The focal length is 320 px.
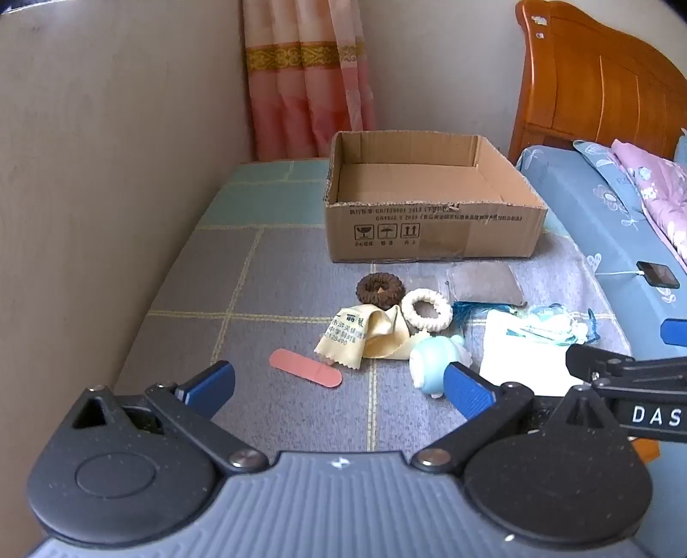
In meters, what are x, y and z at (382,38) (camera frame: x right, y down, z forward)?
(0.149, -0.891, 0.876)

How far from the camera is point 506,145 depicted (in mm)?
1153

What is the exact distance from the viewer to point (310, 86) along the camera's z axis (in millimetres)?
677

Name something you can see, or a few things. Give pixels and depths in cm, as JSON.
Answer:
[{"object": "brown scrunchie", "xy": [380, 290], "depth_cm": 32.0}, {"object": "pink plaster", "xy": [305, 367], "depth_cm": 27.2}, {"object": "white folded cloth", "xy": [522, 364], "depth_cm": 25.1}, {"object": "cream scrunchie", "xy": [428, 310], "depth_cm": 29.4}, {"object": "wall", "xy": [107, 172], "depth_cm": 25.3}, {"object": "pale blue soft toy", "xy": [434, 358], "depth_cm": 22.9}]

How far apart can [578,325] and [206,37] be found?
2.354 ft

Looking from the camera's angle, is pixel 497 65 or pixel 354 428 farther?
pixel 497 65

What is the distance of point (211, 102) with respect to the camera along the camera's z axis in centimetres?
49.8

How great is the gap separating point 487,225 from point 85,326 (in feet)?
1.395

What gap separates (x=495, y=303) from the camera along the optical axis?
307 mm

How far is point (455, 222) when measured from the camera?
0.319 meters

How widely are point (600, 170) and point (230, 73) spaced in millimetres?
1174

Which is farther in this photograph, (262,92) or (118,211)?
(262,92)

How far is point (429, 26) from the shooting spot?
82.7cm

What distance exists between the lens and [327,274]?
0.355m

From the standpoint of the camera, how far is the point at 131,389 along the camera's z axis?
25.5 centimetres

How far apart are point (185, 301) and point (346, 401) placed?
21.4 cm

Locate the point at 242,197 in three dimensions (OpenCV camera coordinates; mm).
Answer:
(-158, -146, 482)

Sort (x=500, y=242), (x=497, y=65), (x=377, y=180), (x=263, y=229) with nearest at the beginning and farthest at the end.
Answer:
(x=500, y=242) → (x=263, y=229) → (x=377, y=180) → (x=497, y=65)
